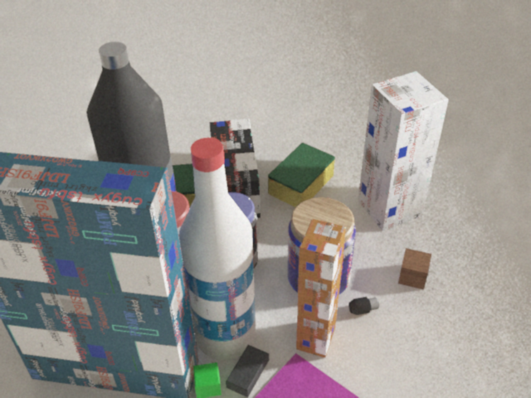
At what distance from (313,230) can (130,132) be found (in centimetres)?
23.4

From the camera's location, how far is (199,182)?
24.04 inches

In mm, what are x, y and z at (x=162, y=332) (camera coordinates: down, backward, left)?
(134, -650, 103)

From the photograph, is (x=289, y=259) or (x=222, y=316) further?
(x=289, y=259)

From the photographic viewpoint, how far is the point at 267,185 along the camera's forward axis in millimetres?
998

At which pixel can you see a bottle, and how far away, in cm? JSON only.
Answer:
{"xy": [217, 259], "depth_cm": 65.1}

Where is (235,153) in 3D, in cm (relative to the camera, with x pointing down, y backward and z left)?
(-6.5, -93.5, 4.4)

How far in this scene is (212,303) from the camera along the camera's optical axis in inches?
27.66

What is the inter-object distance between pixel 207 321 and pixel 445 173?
47.9cm

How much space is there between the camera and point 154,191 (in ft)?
1.768

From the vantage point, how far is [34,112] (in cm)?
114.0

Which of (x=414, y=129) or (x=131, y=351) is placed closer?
(x=131, y=351)

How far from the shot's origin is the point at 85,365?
72.2cm

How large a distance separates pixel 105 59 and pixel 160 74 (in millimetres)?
531

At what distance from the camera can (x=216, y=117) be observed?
1122 millimetres

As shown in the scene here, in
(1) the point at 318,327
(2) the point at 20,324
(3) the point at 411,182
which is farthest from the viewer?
(3) the point at 411,182

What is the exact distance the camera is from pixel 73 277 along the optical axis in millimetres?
607

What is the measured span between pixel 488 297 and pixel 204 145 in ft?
1.499

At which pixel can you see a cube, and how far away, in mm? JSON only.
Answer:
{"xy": [415, 269], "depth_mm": 832}
